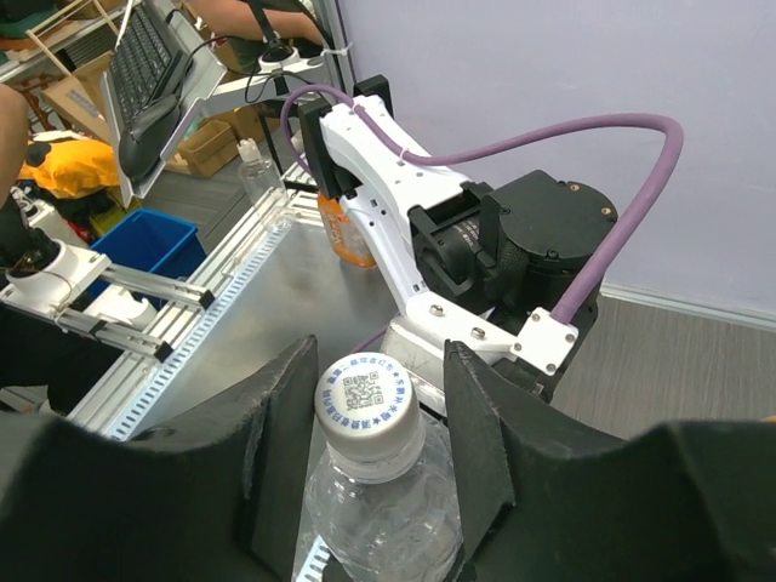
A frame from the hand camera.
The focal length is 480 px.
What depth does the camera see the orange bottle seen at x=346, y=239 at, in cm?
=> The orange bottle seen at x=346, y=239 is at a depth of 77.9 cm.
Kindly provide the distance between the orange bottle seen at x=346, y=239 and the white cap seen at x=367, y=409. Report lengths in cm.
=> Going straight from the orange bottle seen at x=346, y=239 to the white cap seen at x=367, y=409 covers 66.3 cm.
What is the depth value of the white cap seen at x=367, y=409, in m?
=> The white cap seen at x=367, y=409 appears at a camera distance of 0.130 m.
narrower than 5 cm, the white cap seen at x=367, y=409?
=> Yep.
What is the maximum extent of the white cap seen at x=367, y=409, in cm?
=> In real life, the white cap seen at x=367, y=409 is about 4.0 cm long.
